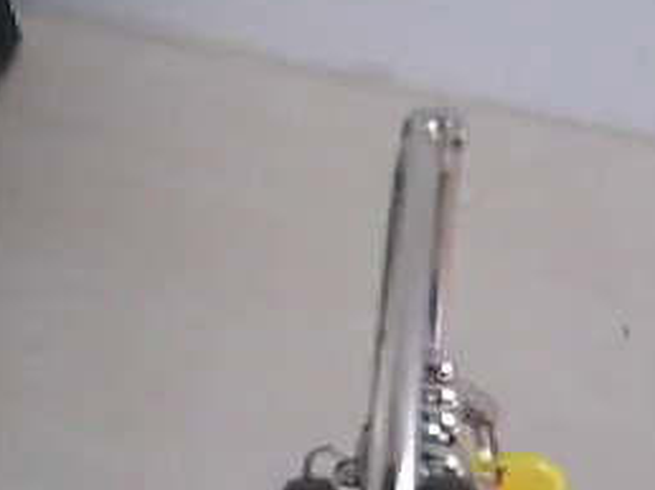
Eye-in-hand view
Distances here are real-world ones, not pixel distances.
distance from point [166, 8] to point [24, 11] is roughly 7 centimeters
Between point [24, 11] and point [168, 415], the nearer to the camera turns out to be point [168, 415].
The depth at point [516, 72] is 48 centimeters.
From where the picture was taken, point [166, 8] is about 51 centimeters away.
From the viewpoint of this photo, point [148, 257] is 48 centimeters away.
The z-distance from the camera to point [138, 201] is 49 centimeters.
